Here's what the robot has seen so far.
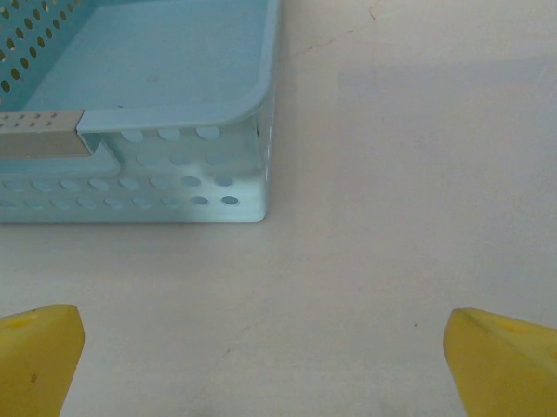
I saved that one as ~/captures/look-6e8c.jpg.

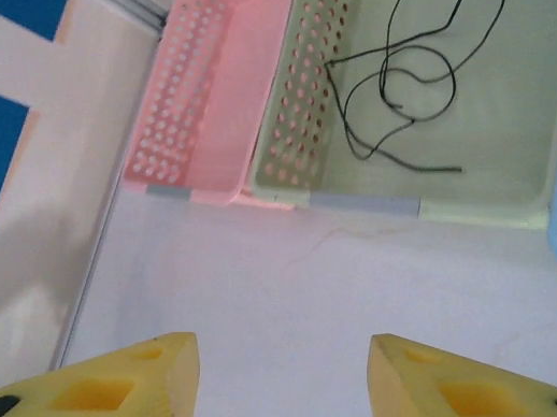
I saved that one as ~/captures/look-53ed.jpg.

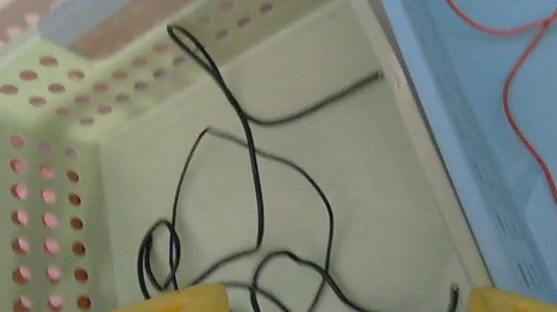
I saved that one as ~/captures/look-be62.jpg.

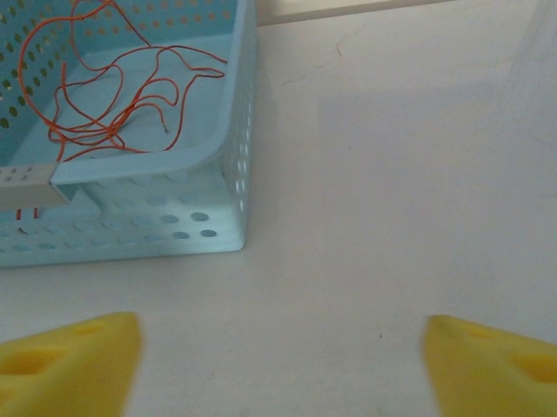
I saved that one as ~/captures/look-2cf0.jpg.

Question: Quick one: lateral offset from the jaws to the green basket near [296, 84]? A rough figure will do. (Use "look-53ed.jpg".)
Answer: 0.01 m to the right

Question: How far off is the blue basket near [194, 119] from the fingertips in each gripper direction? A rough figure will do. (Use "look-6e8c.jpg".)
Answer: 0.02 m to the left, 0.04 m up, 0.05 m forward

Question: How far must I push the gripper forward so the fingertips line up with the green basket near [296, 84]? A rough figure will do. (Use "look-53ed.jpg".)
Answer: 0.30 m

